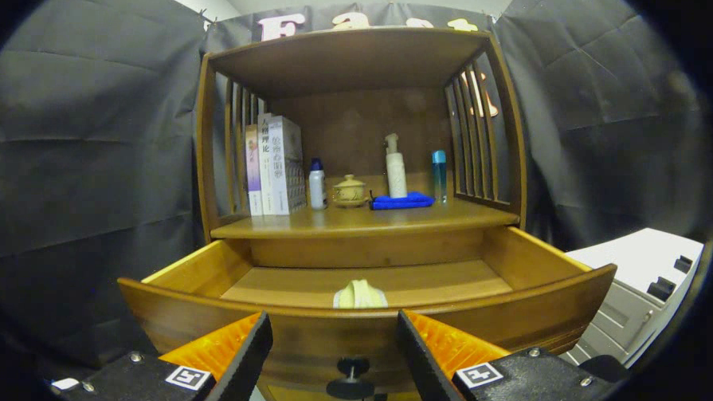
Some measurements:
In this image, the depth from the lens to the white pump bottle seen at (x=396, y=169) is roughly 24.9 inches.
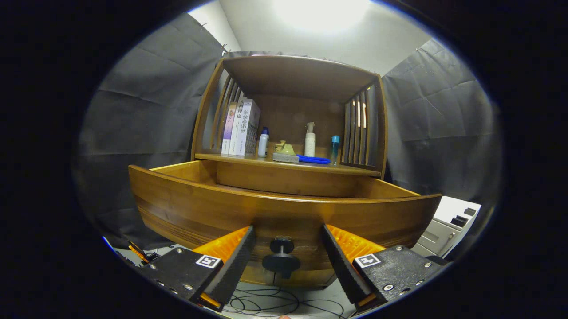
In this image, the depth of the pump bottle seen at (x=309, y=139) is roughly 23.7 inches.
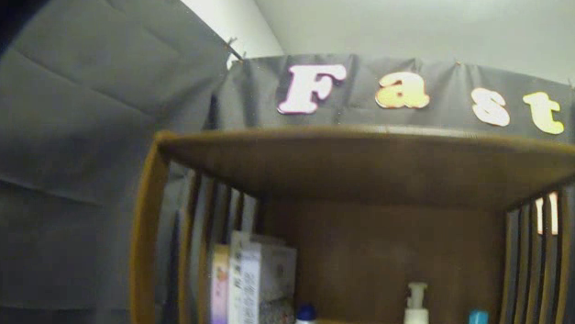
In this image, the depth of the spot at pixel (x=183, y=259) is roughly 16.3 inches.
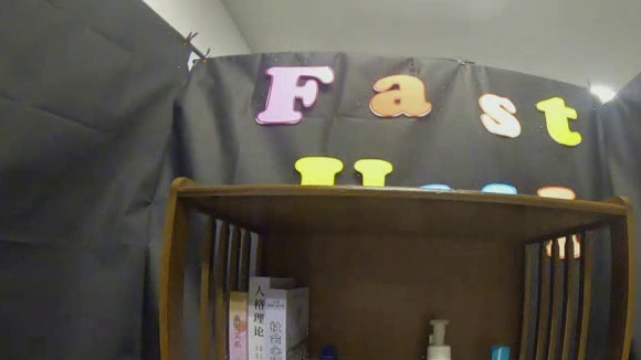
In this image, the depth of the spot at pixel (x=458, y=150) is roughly 48.0 inches.
